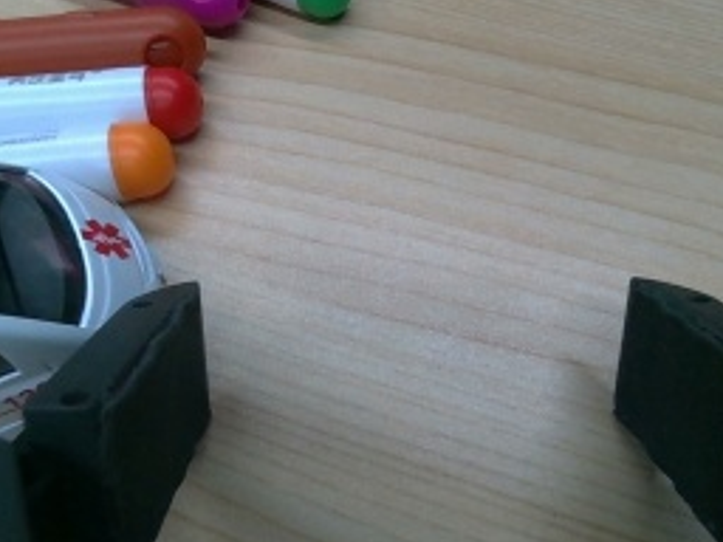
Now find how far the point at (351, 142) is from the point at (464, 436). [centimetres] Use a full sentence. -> The actual distance between the point at (464, 436) and the point at (351, 142) is close to 6.7 centimetres.
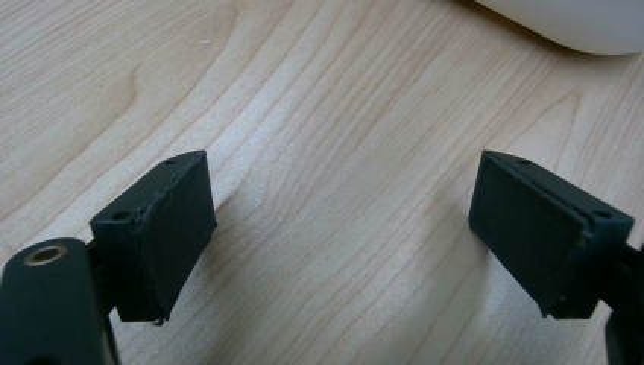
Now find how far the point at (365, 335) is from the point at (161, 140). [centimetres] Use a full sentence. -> The actual distance between the point at (161, 140) and the point at (365, 335) is close to 11.4 centimetres.
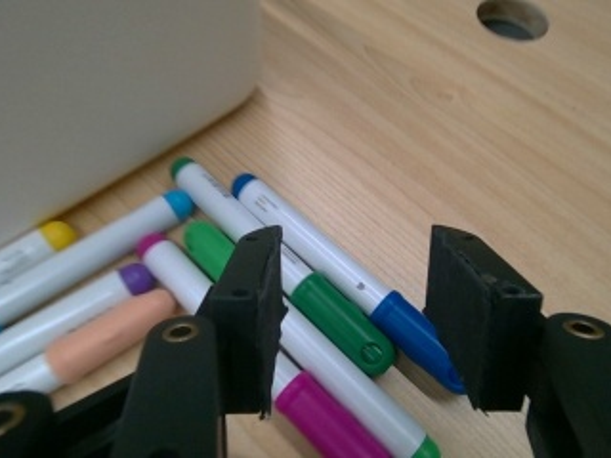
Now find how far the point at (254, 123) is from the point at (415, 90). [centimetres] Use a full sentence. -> The actual distance between the point at (415, 90) and the point at (254, 123) is close to 9.7 centimetres.
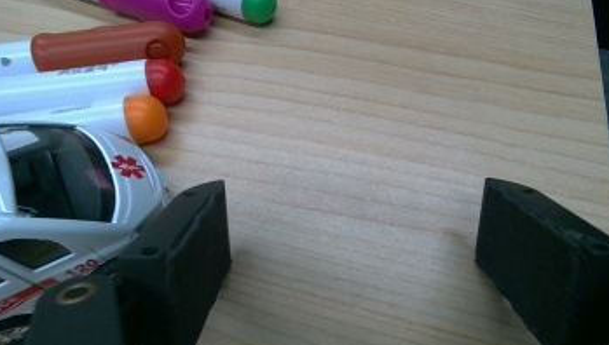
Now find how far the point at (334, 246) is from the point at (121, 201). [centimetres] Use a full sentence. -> The actual distance between the point at (121, 201) and the point at (334, 246) is close to 5.7 centimetres.
